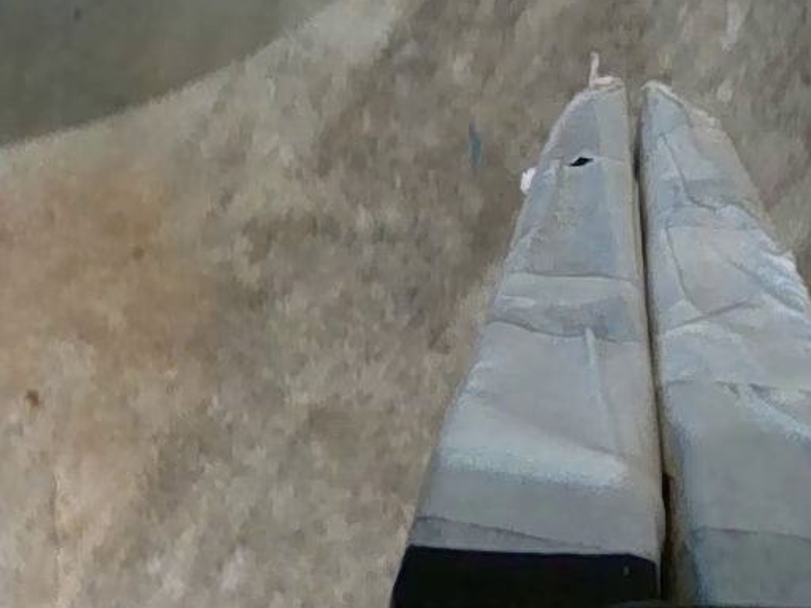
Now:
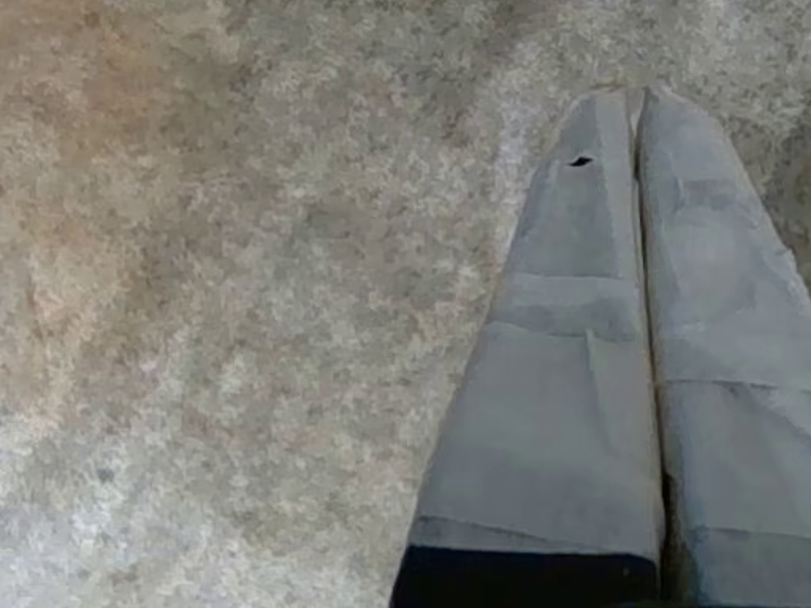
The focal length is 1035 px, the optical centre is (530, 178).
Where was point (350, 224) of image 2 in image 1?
[347, 424]
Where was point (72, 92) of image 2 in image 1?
[113, 315]
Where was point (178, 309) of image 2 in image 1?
[187, 510]
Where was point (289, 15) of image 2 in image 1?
[302, 248]
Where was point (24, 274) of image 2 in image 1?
[49, 481]
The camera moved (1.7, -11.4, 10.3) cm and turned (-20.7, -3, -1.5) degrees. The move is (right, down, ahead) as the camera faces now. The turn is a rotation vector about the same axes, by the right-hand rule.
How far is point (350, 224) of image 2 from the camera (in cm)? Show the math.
In image 1: (347, 424)
Lens distortion: small
Without the rotation = (347, 424) rotated by (20.7, 3, 1.5) degrees = (404, 40)
Disparity in y = 40 - 224 = -184 px
Pixels from centre = 40 - 178 = -138 px
Depth = (focal length * move down - pixels from centre * move ahead) / disparity = (1035 * (-11.4) - (-138) * 10.3) / (-184) = (-11799 - (-1421.4)) / (-184) = -10377.6 / (-184) = 56.4 cm
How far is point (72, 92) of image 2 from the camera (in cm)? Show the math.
In image 1: (113, 315)
Lens distortion: small
Without the rotation = (113, 315) rotated by (20.7, 3, 1.5) degrees = (169, -73)
Disparity in y = -73 - 92 = -165 px
Pixels from centre = -73 - 178 = -251 px
Depth = (focal length * move down - pixels from centre * move ahead) / disparity = (1035 * (-11.4) - (-251) * 10.3) / (-165) = (-11799 - (-2585.3)) / (-165) = -9213.7 / (-165) = 55.8 cm
